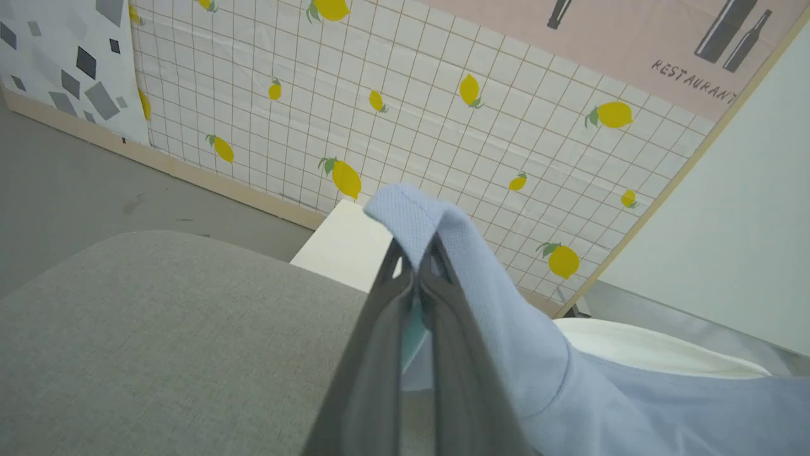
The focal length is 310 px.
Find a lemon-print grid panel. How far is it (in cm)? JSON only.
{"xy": [443, 126], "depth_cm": 68.6}
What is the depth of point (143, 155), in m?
0.91
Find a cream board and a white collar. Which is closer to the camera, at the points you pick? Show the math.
Cream board: pixel (345, 243), depth ≈ 71.1 cm
White collar: pixel (645, 348), depth ≈ 24.2 cm
Depths: 24.2 < 71.1
Answer: white collar
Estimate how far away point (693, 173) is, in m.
0.78
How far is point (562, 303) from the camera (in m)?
0.87
